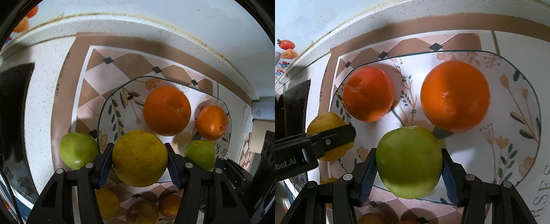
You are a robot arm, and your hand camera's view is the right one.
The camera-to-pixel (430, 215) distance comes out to 13.8 cm.
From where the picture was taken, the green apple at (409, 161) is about 8.3 cm away.
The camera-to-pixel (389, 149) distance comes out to 9.0 cm.
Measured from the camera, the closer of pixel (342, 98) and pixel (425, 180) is pixel (425, 180).
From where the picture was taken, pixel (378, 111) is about 13.7 cm away.
